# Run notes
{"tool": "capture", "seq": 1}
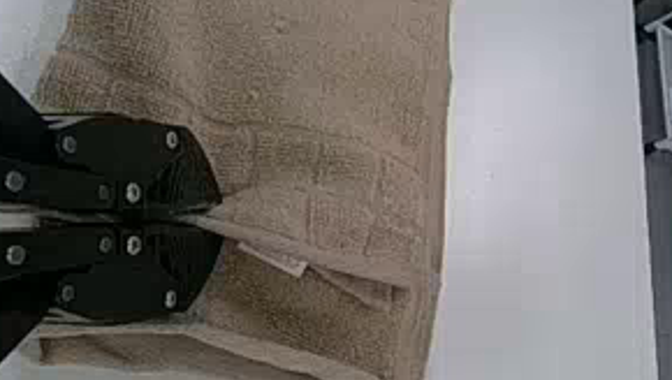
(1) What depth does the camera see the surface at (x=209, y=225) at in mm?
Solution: 183 mm.
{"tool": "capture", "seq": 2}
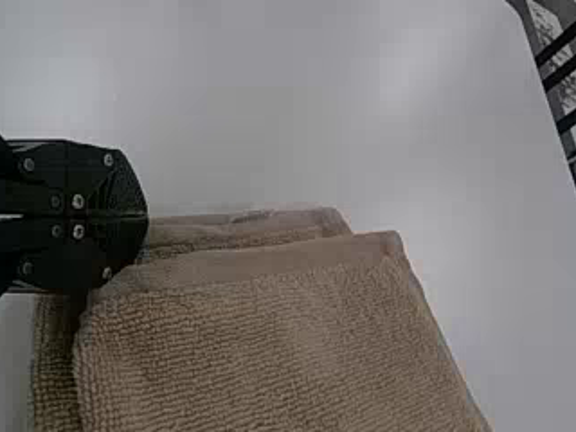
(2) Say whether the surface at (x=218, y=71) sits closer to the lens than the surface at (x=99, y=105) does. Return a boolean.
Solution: False
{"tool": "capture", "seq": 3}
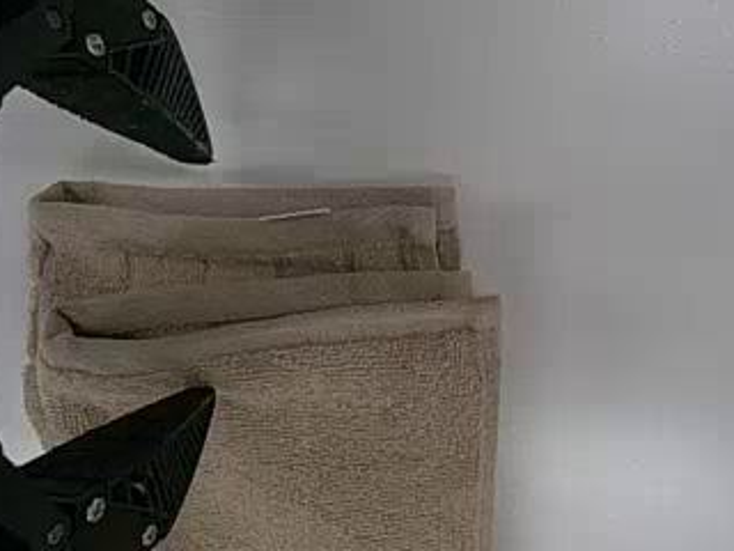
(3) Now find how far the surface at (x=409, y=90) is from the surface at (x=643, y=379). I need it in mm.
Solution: 165 mm.
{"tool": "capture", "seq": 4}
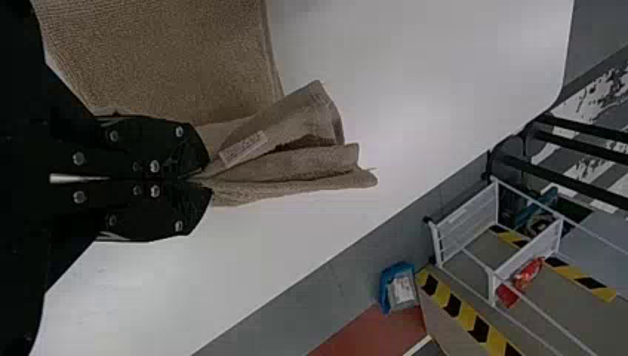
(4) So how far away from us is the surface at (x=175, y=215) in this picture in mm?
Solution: 166 mm.
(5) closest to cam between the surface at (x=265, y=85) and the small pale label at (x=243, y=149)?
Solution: The small pale label at (x=243, y=149).
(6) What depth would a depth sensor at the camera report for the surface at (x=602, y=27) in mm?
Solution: 2036 mm.
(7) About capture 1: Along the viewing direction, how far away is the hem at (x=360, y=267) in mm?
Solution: 199 mm.
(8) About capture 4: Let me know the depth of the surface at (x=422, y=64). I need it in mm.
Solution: 437 mm.
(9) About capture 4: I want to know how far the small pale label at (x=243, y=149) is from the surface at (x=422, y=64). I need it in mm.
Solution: 333 mm.
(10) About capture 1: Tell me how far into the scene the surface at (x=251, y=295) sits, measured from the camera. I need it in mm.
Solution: 205 mm.
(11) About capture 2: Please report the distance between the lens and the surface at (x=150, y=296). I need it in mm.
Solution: 166 mm.
